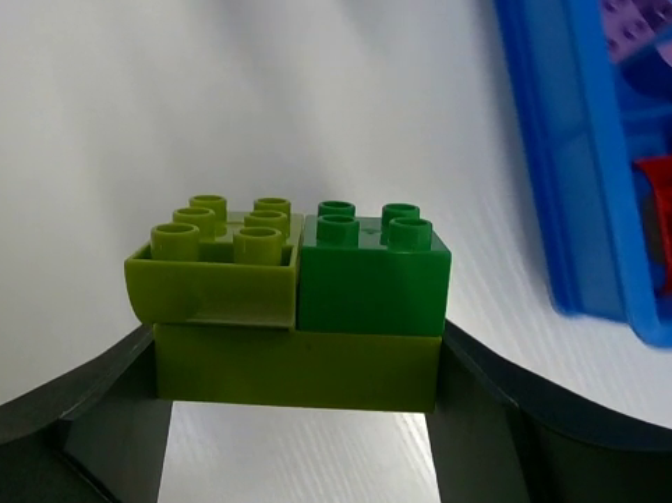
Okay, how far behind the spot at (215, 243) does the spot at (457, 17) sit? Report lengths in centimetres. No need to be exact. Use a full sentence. The extra depth of the spot at (457, 17) over the spot at (215, 243) is 18 cm.
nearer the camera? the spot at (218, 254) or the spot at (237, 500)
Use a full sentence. Looking at the spot at (218, 254) and the spot at (237, 500), what sits nearer the lens is the spot at (218, 254).
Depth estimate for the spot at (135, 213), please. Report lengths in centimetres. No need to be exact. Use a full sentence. The spot at (135, 213) has a depth from the camera of 29 cm.
